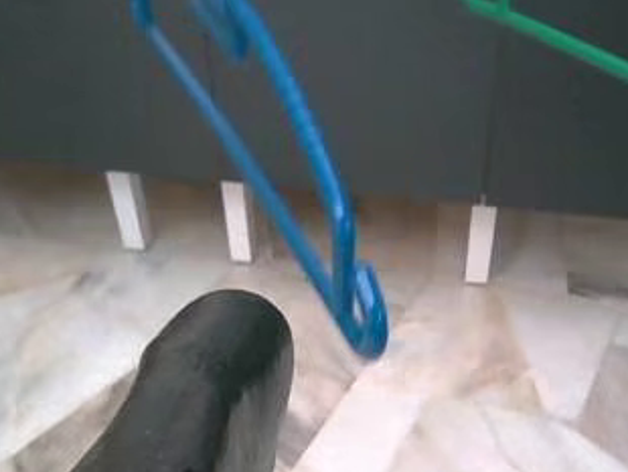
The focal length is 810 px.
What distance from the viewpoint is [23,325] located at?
3.994 feet

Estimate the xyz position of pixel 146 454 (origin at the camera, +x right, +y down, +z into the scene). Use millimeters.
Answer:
(-14, 18, 68)

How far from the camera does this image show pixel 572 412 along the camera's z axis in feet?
3.355

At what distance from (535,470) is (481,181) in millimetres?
373

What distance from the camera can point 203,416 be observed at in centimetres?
7.3

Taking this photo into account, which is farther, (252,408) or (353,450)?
(353,450)

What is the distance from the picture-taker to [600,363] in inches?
43.07

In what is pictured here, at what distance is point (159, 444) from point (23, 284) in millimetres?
1298

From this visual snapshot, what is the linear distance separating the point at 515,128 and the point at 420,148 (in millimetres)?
123

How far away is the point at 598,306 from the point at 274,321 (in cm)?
118.0

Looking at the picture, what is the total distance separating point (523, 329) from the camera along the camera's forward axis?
115.7 cm

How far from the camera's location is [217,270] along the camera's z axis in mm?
1302

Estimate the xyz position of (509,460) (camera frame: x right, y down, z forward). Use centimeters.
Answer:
(24.1, 27.7, 96.4)

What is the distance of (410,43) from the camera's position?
0.959 m

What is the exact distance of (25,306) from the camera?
4.109ft

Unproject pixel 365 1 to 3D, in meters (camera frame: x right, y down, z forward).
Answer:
(0.062, -0.264, 0.945)

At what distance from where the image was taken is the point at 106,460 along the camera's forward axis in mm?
68

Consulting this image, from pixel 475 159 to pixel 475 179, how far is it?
29 mm
